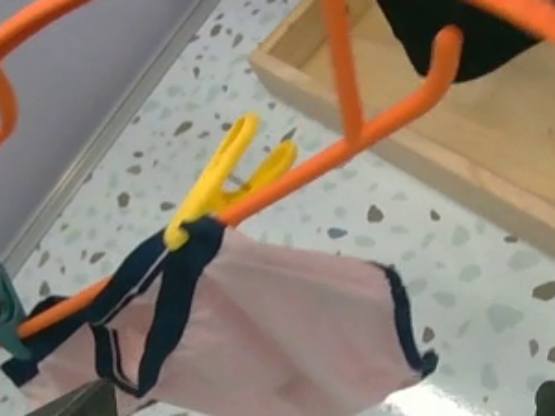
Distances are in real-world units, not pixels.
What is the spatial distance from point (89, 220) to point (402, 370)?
0.541 meters

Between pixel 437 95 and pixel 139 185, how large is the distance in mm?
637

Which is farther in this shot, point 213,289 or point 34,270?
point 34,270

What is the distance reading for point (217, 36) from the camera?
0.886 m

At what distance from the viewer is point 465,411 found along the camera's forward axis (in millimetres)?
527

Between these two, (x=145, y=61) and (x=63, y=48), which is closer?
(x=63, y=48)

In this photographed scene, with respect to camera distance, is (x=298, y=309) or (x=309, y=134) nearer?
(x=298, y=309)

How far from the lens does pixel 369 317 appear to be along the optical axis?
320 mm

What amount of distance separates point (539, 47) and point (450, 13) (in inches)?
8.15

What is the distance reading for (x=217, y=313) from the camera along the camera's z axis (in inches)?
11.96

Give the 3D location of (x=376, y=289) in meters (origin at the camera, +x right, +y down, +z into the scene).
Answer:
(0.043, 0.035, 0.311)

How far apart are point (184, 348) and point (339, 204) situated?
14.91 inches

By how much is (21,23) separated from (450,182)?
431 millimetres

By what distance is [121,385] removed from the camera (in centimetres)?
36.0

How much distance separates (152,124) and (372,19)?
27.0cm

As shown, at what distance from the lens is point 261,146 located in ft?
2.501

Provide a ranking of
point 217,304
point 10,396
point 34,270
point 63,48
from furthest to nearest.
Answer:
point 63,48, point 34,270, point 10,396, point 217,304

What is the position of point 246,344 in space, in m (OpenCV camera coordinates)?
(-0.014, 0.061, 0.322)

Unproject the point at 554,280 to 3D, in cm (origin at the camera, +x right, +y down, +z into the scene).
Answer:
(21.6, 5.6, 55.2)

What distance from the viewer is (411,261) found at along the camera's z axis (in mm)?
617

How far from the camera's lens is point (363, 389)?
35.2cm

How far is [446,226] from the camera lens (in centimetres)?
62.0

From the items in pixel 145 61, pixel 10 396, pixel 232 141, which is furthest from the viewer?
pixel 145 61
